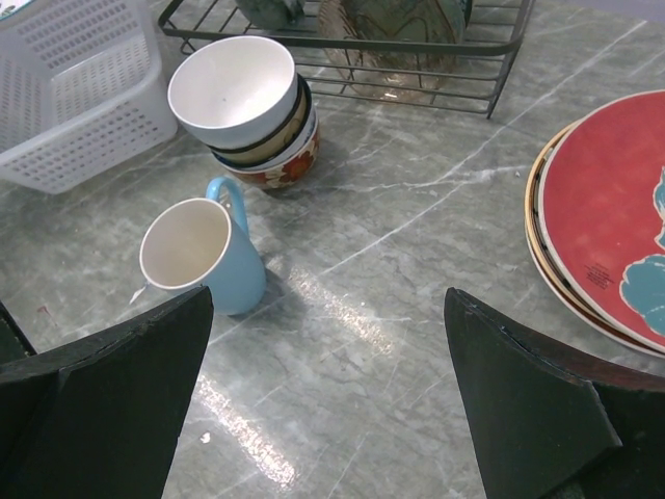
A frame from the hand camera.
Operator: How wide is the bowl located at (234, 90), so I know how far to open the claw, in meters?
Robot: 0.113
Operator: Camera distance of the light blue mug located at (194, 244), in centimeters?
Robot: 37.6
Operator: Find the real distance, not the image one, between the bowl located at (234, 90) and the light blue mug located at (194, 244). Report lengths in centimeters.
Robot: 15.3
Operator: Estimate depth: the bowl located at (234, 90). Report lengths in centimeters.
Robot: 39.4
